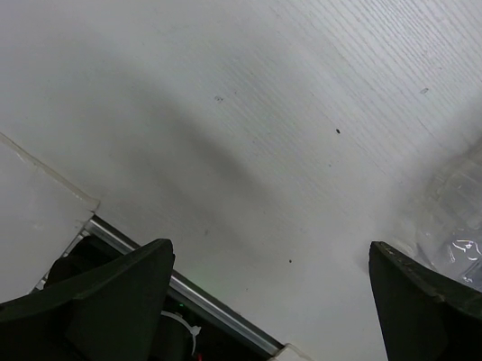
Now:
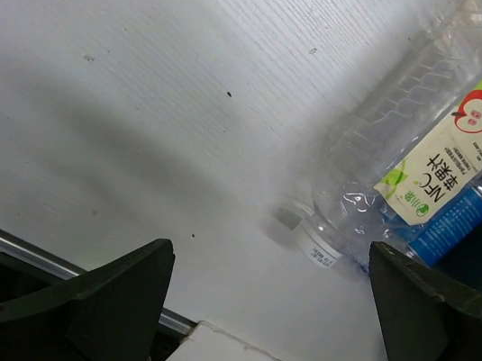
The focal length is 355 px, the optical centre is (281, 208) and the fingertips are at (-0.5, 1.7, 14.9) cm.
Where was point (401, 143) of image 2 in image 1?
out of view
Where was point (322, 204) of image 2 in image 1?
[425, 246]
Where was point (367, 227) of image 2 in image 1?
[476, 276]
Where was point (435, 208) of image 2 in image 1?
out of view
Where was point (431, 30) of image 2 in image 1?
out of view
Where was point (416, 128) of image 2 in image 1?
out of view
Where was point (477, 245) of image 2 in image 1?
out of view
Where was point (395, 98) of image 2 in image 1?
out of view
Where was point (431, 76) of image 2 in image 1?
out of view
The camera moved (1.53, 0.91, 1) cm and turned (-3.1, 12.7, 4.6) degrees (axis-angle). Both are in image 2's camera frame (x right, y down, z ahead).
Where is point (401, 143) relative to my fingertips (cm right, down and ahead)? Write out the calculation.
Same point in image 1: out of view, so can't triangulate
Estimated depth: about 21.4 cm
Right of the camera = (x - centre x) * depth / focal length = (401 - 281) * 21.4 / 355 = 7.2 cm
Down from the camera = (y - centre y) * depth / focal length = (143 - 208) * 21.4 / 355 = -3.9 cm
Offset = (right, down, depth) - fingertips = (7.2, -3.9, 21.4) - (-0.5, 1.7, 14.9) = (7.7, -5.6, 6.5) cm
Between the fingers? no
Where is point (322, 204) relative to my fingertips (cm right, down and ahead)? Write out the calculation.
Same point in image 1: (425, 246)
Lens distortion: small
Without the rotation = (425, 246) rotated by (3.1, -12.7, -4.6) degrees = (341, 217)
Shift in x = 341 - 322 = 19 px
Pixels from centre = 341 - 281 = 60 px
Depth = (focal length * move right - pixels from centre * move ahead) / shift = (355 * 1.53 - 60 * 1) / 19 = (543.15 - 60) / 19 = 483.15 / 19 = 25.4 cm
Right of the camera = (x - centre x) * depth / focal length = (322 - 281) * 25.4 / 355 = 2.9 cm
Down from the camera = (y - centre y) * depth / focal length = (204 - 208) * 25.4 / 355 = -0.3 cm
Offset = (right, down, depth) - fingertips = (2.9, -0.3, 25.4) - (-0.5, 1.7, 14.9) = (3.4, -2.0, 10.5) cm
Between the fingers? no
